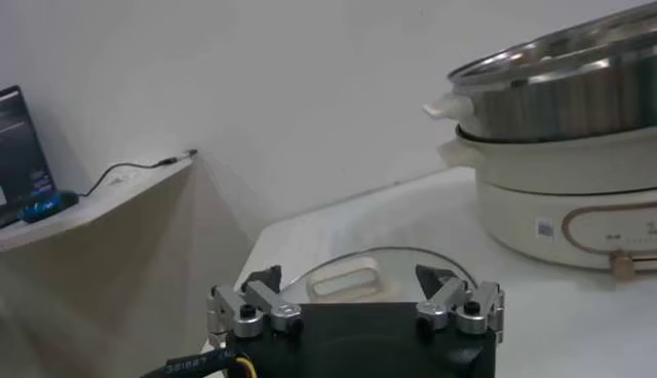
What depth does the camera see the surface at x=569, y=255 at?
About 336mm.
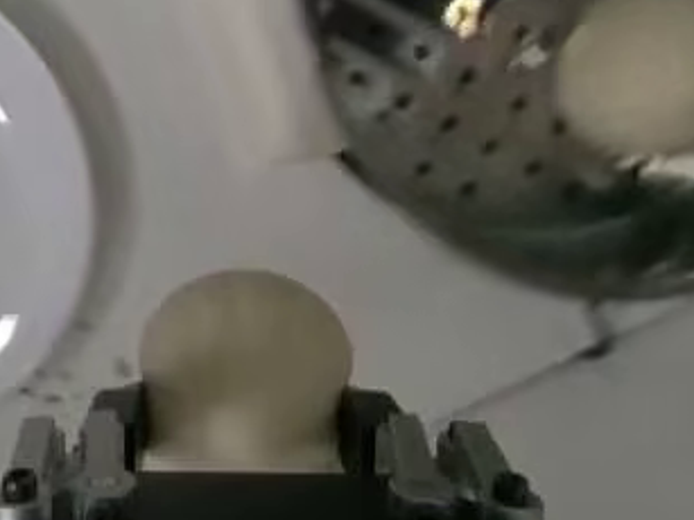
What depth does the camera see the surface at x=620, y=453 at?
About 638mm.
